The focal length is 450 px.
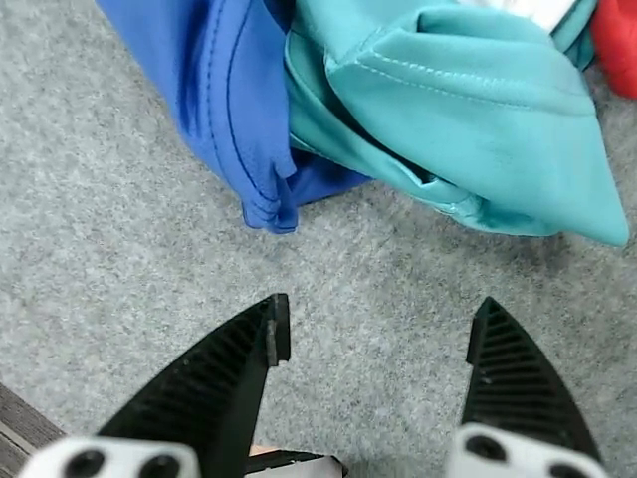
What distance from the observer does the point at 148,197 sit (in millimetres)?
208

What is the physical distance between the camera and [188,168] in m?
0.20

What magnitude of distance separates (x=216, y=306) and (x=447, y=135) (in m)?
0.13

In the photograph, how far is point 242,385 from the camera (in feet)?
0.32

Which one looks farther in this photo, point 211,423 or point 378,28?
point 378,28

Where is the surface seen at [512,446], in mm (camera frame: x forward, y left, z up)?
(74, -33, -35)

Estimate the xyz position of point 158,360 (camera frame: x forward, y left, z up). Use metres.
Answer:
(0.227, 0.074, -0.064)

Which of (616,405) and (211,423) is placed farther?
(616,405)

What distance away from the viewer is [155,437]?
81 millimetres

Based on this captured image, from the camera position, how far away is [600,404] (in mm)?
218

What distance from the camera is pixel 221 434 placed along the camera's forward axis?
85 mm

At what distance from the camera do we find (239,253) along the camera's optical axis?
21.1cm

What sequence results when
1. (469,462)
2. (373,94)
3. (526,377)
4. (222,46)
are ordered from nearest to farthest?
(469,462) < (526,377) < (222,46) < (373,94)

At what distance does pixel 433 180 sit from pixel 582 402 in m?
0.15

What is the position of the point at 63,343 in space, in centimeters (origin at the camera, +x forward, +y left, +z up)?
(22.9, 12.2, -5.5)

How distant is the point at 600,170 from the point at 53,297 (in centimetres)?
24.2

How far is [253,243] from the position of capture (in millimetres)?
209

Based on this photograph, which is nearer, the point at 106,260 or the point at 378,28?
the point at 378,28

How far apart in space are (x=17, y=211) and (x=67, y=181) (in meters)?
0.03

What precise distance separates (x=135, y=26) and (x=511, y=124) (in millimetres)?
112

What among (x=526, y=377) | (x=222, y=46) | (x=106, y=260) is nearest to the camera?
(x=526, y=377)

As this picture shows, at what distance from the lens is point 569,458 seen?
0.236 ft

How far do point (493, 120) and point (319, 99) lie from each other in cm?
5.9
